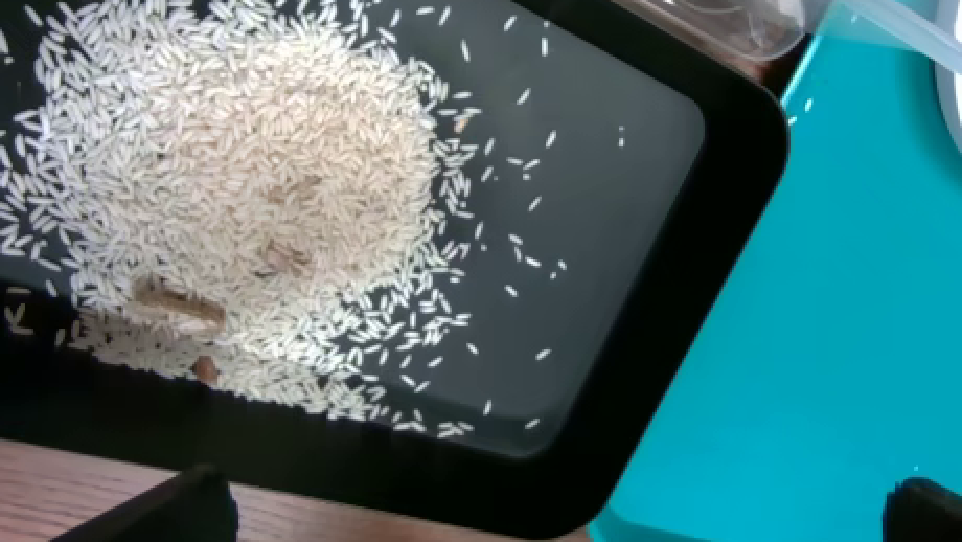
Taken left-right from the claw, the black tray seen at x=647, y=216 is located 3cm right.
Measured at the fingertips, my distance to the teal tray seen at x=933, y=331 is 31cm.
The forward distance from the fingertips along the approach axis to the black tray seen at x=647, y=216 is 18cm.
